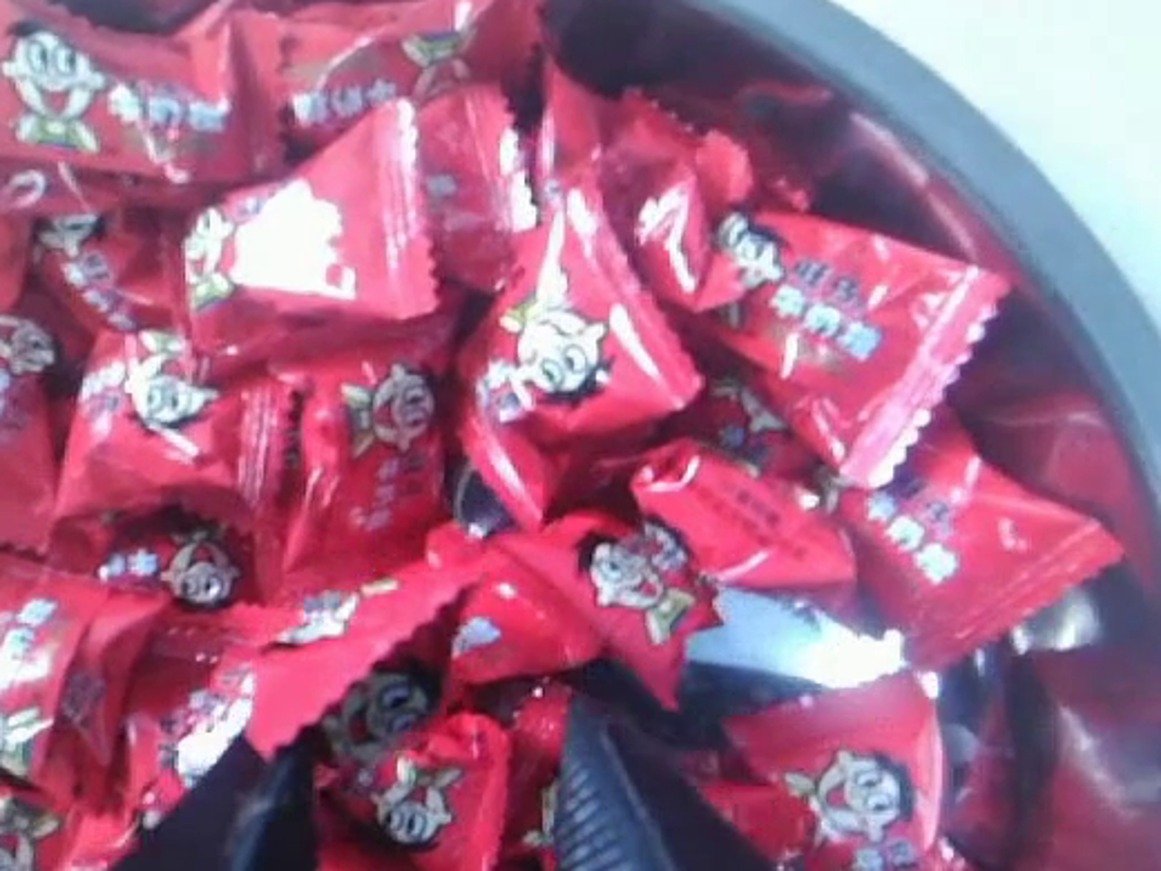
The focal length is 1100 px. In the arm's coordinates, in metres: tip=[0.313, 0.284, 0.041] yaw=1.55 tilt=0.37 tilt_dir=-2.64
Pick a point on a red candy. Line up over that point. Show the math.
Red candy: at (965, 552)
Spot straight below the gripper: (490, 695)
Offset right in the image ≈ 0.063 m
Offset up in the image ≈ 0.024 m
Image right, in the arm's axes = (cos(yaw), sin(yaw)) = (cos(1.55), sin(1.55)) = (0.021, 1.000)
Image up, in the arm's axes = (-sin(yaw), cos(yaw)) = (-1.000, 0.021)
Move = offset right × image right + offset up × image up = 0.063 × (0.021, 1.000) + 0.024 × (-1.000, 0.021) = (-0.023, 0.064) m
Goal = tip + move = (0.313, 0.284) + (-0.023, 0.064) = (0.290, 0.348) m
Distance to move = √((-0.023)² + 0.064²) = 0.068 m
Lined up before moving (within 0.02 m)? 0.068 ≥ 0.02, so no
